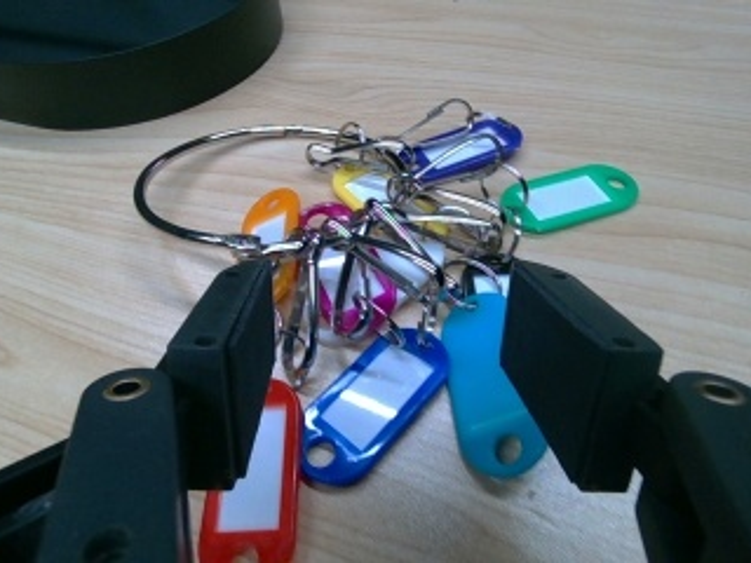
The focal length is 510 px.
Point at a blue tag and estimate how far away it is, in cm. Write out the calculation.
Pixel: (362, 414)
Edge pixels: (304, 473), (437, 340)
Span in pixels = √((437 - 304)² + (473 - 340)²) = 188 px
True span ≈ 4.7 cm
Distance = focal length · true span / span in pixels = 510 · 4.7 / 188 = 12.8 cm
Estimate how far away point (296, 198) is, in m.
0.164
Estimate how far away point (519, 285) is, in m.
0.093
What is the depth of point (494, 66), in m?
0.226
